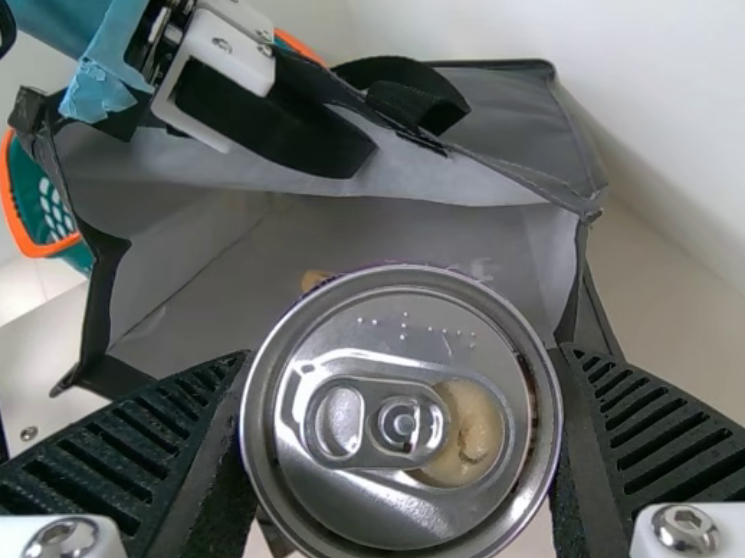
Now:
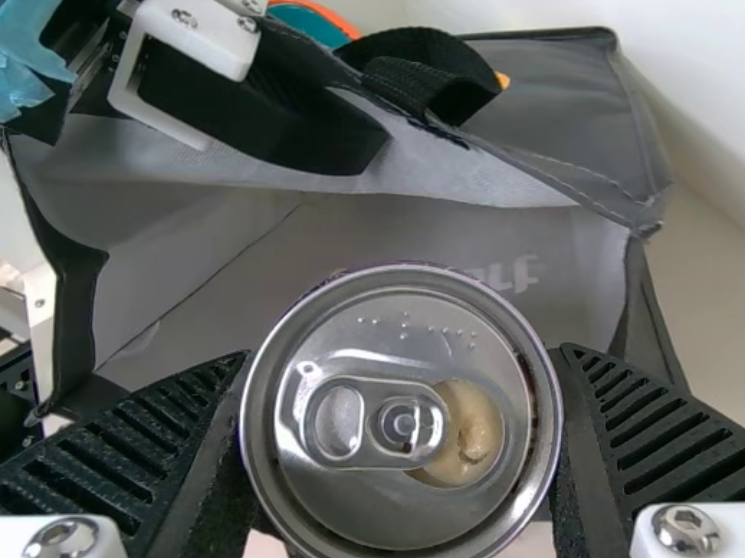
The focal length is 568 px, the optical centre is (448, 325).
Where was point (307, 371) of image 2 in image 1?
moved
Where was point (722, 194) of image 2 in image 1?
[647, 206]
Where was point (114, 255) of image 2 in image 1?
[134, 243]
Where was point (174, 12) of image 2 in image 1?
[214, 39]
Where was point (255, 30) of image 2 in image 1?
[271, 56]
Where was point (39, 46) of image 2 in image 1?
[124, 64]
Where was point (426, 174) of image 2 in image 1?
[407, 179]
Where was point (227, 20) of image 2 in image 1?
[251, 47]
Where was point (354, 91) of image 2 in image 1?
[350, 108]
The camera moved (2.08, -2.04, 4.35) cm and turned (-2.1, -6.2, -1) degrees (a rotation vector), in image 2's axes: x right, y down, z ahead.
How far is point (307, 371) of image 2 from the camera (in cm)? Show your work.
Same point in image 1: it moved, so can't triangulate
Depth: about 10.0 cm
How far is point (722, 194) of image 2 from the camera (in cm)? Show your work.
Same point in image 1: (647, 206)
Lens distortion: small
Corrected for the turn = (647, 206) rotated by (2.1, 6.2, 1) degrees = (724, 182)
Parallax in y = 182 - 194 = -12 px
Pixels from centre = 182 - 325 = -143 px
Depth = (focal length * move down - pixels from centre * move ahead) / parallax = (568 * (-2.04) - (-143) * 4.35) / (-12) = (-1158.72 - (-622.05)) / (-12) = -536.67 / (-12) = 44.7 cm
